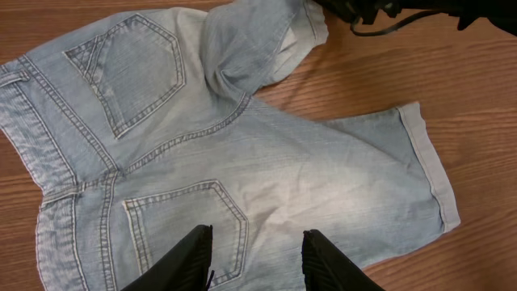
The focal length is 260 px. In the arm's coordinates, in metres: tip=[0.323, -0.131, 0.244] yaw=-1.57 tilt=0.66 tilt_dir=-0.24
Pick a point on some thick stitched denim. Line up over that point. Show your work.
Thick stitched denim: at (160, 153)
Spot straight below the gripper: (222, 205)
Error right in the picture ≈ -0.082 m
Error up in the picture ≈ 0.065 m
Picture right, in the arm's axes = (cos(yaw), sin(yaw)) = (cos(-1.57), sin(-1.57)) = (0.001, -1.000)
Picture up, in the arm's axes = (-sin(yaw), cos(yaw)) = (1.000, 0.001)
Move = error right * picture right + error up * picture up = -0.082 * (0.001, -1.000) + 0.065 * (1.000, 0.001) = (0.065, 0.082) m
Target = tip + move = (0.323, -0.131) + (0.065, 0.082) = (0.388, -0.049) m
Length of the move = sqrt(0.065^2 + 0.082^2) = 0.105 m
Lined up before the move (within 0.02 m)? 0.105 >= 0.02, so no
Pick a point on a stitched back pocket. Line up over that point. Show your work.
Stitched back pocket: at (128, 61)
Spot straight below the gripper: (222, 205)
Error right in the picture ≈ -0.132 m
Error up in the picture ≈ 0.187 m
Picture right, in the arm's axes = (cos(yaw), sin(yaw)) = (cos(-1.57), sin(-1.57)) = (0.001, -1.000)
Picture up, in the arm's axes = (-sin(yaw), cos(yaw)) = (1.000, 0.001)
Move = error right * picture right + error up * picture up = -0.132 * (0.001, -1.000) + 0.187 * (1.000, 0.001) = (0.187, 0.132) m
Target = tip + move = (0.323, -0.131) + (0.187, 0.132) = (0.510, 0.001) m
Length of the move = sqrt(0.187^2 + 0.132^2) = 0.229 m
Lined up before the move (within 0.02 m)? 0.229 >= 0.02, so no
